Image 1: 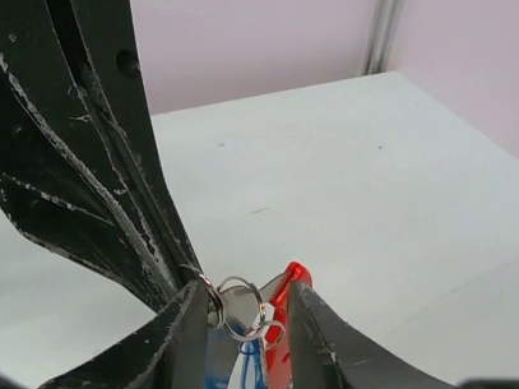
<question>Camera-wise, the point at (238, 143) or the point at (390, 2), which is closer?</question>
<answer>The point at (238, 143)</answer>
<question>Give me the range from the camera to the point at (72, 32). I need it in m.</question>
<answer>0.148 m</answer>
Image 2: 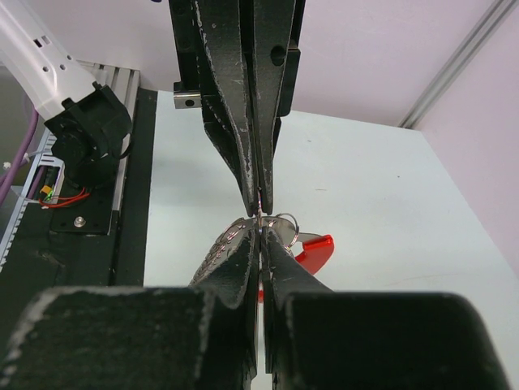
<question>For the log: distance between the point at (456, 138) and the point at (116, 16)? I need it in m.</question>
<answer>0.807 m</answer>
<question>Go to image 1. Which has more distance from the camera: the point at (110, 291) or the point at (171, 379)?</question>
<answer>The point at (110, 291)</answer>
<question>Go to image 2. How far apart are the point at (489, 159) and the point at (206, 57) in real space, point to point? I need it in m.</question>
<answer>0.755 m</answer>
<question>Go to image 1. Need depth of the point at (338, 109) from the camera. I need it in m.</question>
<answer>0.782 m</answer>
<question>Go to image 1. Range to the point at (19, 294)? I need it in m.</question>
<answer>0.470 m</answer>
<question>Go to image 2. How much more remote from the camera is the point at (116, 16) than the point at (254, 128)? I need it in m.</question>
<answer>0.427 m</answer>
